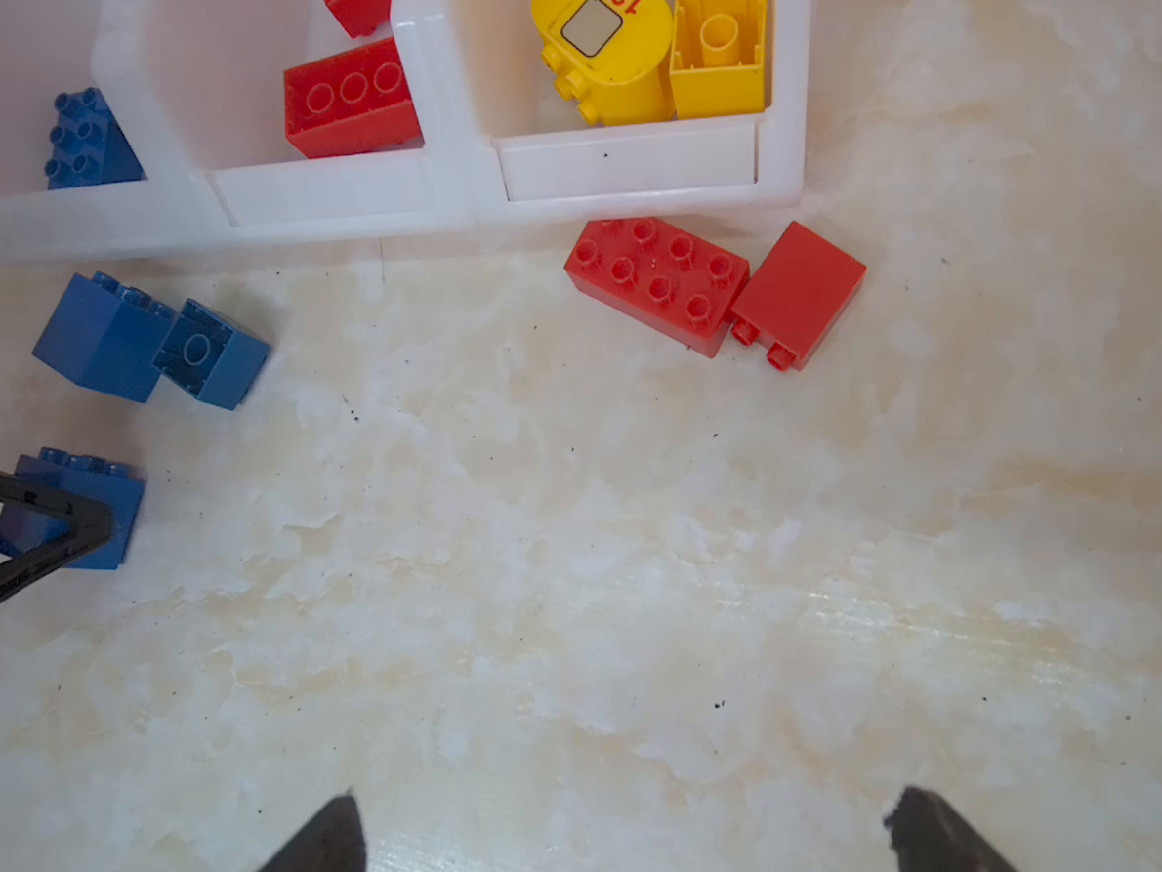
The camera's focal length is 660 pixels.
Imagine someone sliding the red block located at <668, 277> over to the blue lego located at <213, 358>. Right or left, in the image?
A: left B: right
A: left
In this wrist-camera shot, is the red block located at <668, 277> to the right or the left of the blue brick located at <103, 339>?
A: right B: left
A: right
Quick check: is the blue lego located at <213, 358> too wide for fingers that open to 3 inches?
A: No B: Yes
A: No
